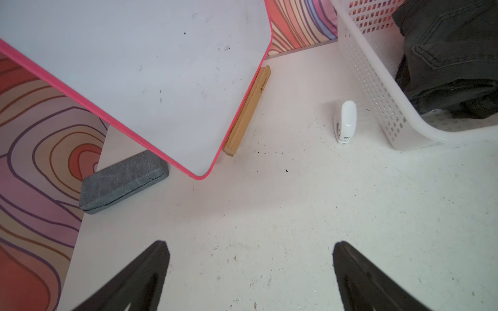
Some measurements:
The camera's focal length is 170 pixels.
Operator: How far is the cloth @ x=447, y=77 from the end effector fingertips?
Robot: 353 mm.
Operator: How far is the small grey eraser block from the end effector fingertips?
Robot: 321 mm.
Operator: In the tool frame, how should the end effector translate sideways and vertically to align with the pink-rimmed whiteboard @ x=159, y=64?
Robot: Left: 97 mm and up: 83 mm.
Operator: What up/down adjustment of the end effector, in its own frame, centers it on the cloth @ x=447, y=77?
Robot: Up: 67 mm.
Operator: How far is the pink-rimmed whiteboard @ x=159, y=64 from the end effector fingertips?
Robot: 196 mm.
